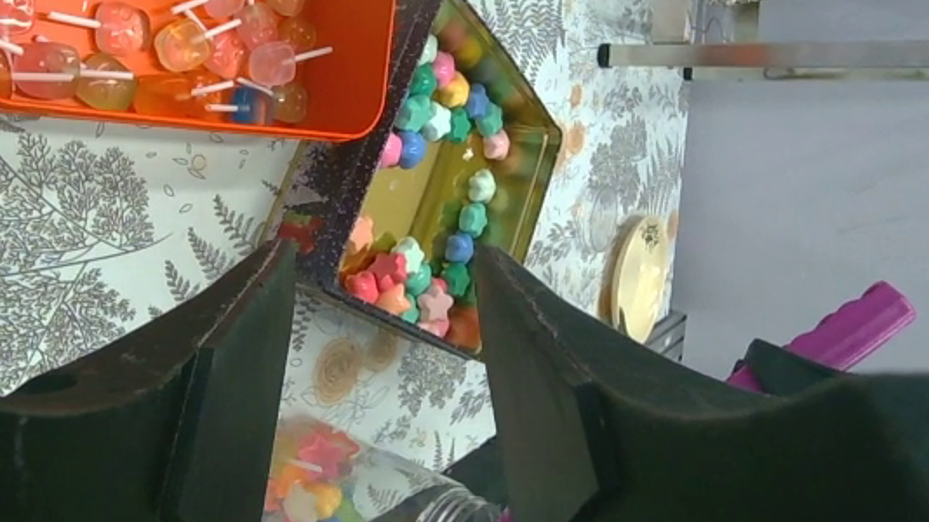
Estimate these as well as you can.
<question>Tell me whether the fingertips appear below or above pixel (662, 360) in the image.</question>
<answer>above</answer>
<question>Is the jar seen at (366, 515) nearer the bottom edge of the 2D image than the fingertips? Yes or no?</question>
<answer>yes</answer>
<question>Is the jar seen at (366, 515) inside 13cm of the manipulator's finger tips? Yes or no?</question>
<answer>no</answer>
